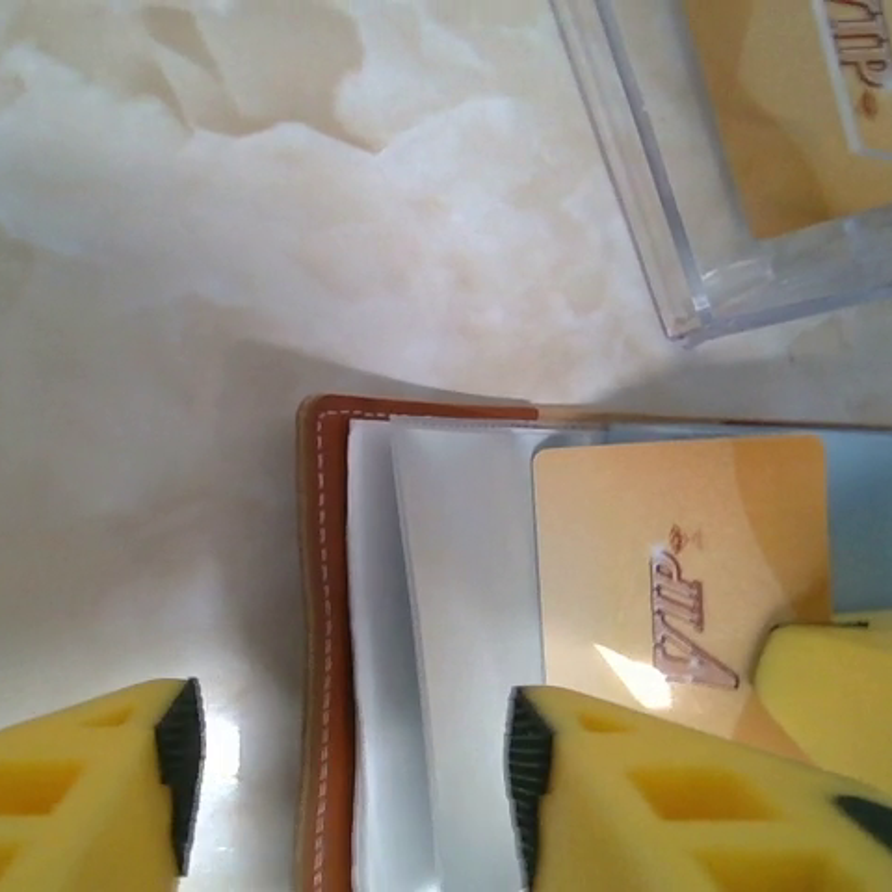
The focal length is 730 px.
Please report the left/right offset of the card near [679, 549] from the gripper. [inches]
right: 2.5

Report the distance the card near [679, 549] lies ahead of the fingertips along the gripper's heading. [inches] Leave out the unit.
2.0

